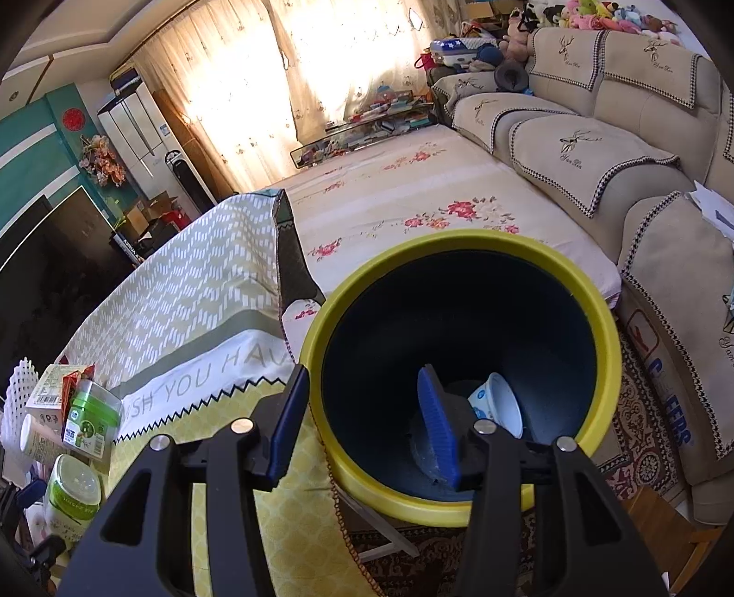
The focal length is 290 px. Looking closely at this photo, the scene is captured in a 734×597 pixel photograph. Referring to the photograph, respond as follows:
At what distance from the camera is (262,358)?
0.18 metres

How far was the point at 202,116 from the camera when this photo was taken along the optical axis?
2.01m

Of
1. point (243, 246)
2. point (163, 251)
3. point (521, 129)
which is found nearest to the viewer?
point (243, 246)

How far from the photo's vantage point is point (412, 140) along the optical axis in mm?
1903

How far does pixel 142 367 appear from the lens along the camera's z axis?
8.70 inches

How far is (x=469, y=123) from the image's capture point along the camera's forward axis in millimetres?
1396

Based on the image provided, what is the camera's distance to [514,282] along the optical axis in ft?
0.77

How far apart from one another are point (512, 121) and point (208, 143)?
2672mm

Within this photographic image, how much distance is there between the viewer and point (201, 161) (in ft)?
7.24

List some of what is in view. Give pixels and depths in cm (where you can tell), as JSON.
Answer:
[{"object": "yellow-rimmed dark bin", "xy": [597, 322], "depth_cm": 15.2}, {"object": "white cup", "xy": [497, 406]}, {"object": "floral mattress", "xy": [412, 197], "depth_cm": 130.3}, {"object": "sofa", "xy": [597, 151]}]

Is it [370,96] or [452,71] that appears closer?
[452,71]

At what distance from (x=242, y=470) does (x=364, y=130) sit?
258.5cm

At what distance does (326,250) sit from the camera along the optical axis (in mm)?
1222

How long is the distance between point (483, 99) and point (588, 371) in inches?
66.66

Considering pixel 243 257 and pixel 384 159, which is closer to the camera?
pixel 243 257

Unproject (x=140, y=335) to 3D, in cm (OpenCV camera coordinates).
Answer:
(-27.5, 4.4, 26.3)

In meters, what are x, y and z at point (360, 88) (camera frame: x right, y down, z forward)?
(-0.057, -1.957, 2.131)

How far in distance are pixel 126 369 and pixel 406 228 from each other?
107.5cm
